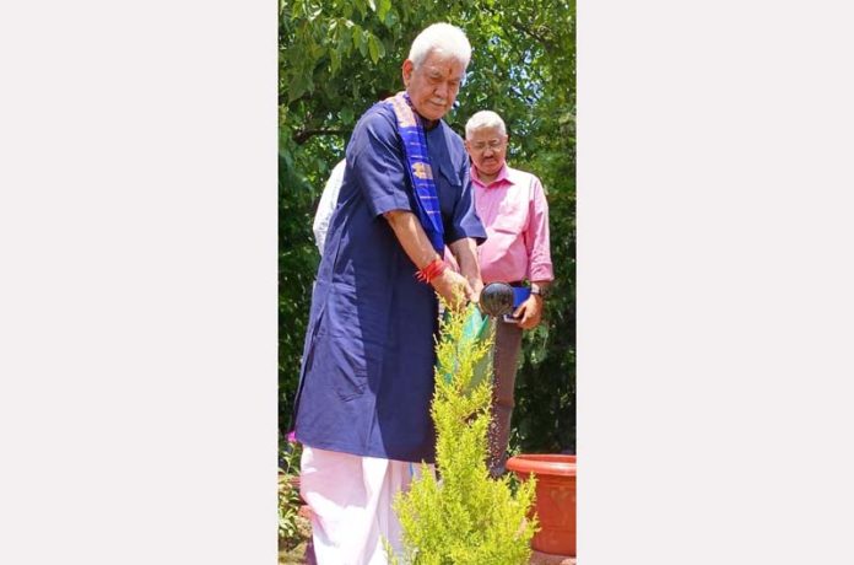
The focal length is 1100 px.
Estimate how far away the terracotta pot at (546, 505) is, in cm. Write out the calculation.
Edge pixels: (542, 453), (542, 553)
Physical size: about 37.3 cm
Apparent size = 553 - 453 = 100 px
Depth = focal length * physical size / apparent size = 1100 * 37.3 / 100 = 410.3 cm
